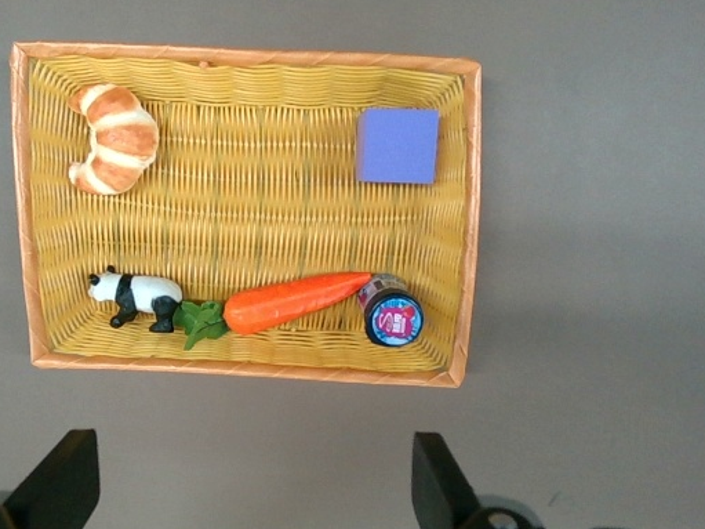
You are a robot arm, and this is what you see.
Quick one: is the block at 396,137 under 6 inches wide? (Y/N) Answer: Y
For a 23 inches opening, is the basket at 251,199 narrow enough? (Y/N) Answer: Y
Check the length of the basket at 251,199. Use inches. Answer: 15.6 inches
